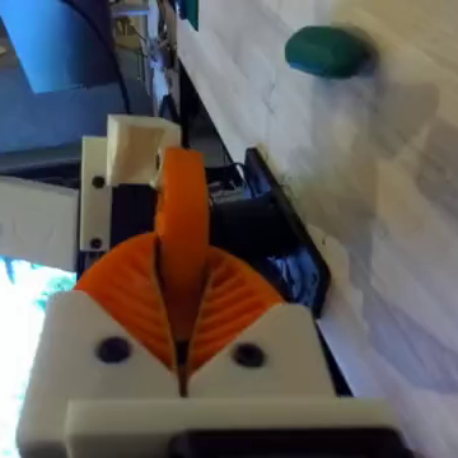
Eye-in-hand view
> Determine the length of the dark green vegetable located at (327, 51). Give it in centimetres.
6.4
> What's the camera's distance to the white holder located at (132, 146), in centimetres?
27.5
